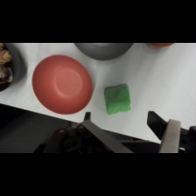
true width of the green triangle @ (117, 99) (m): 0.076
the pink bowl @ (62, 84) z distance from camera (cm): 36.1
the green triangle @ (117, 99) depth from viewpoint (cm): 32.7
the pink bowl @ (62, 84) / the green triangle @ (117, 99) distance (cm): 19.2
